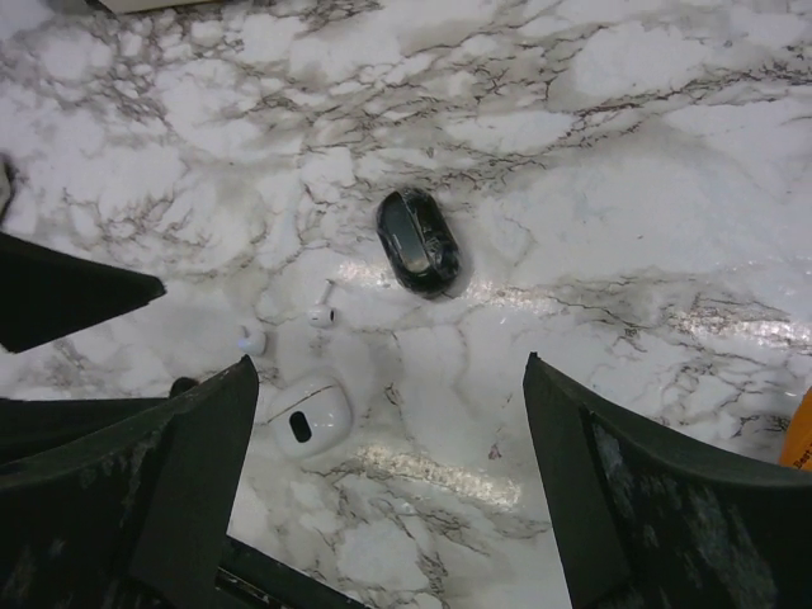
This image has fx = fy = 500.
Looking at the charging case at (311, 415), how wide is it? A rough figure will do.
About 0.05 meters across.

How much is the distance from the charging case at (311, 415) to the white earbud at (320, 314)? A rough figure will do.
The distance is about 0.06 meters.

